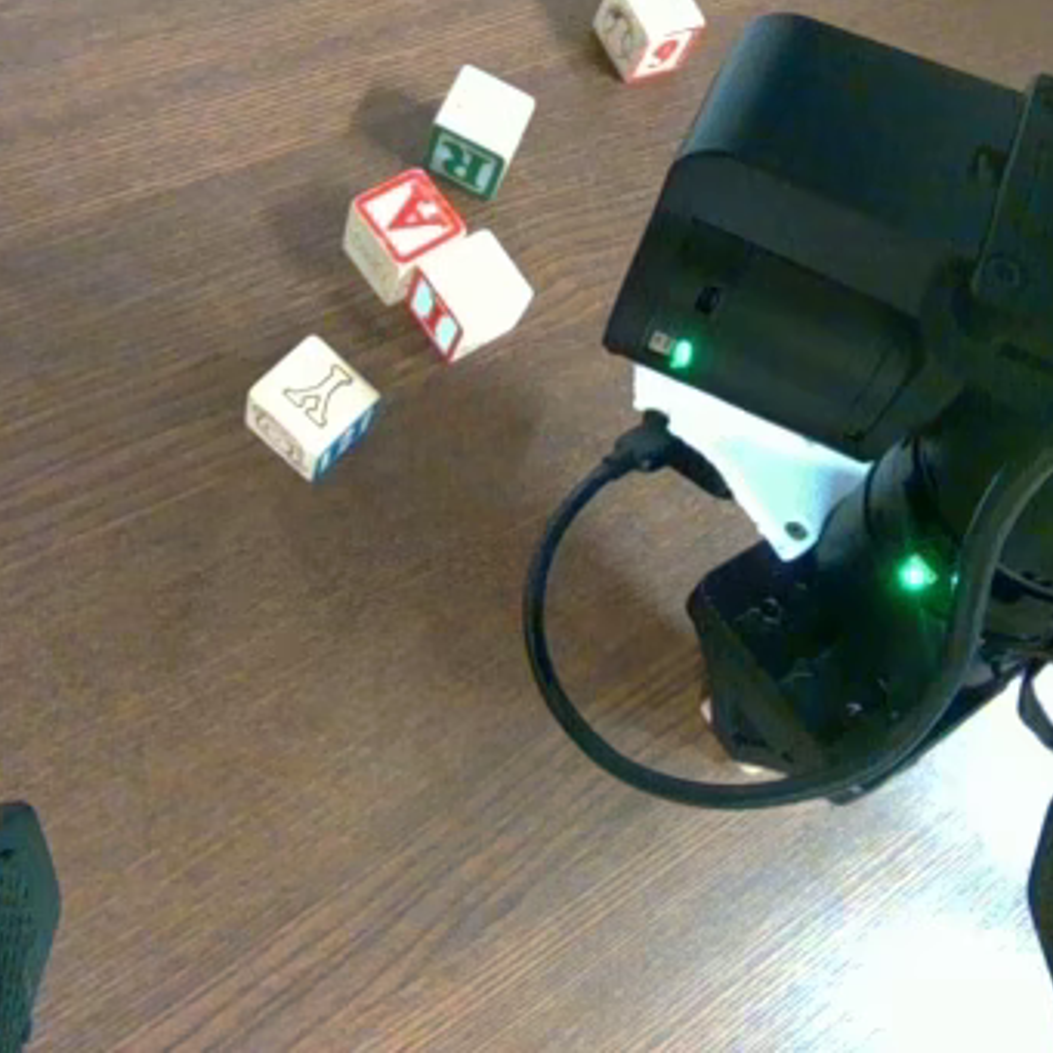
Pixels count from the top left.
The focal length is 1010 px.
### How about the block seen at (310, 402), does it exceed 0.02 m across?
Yes

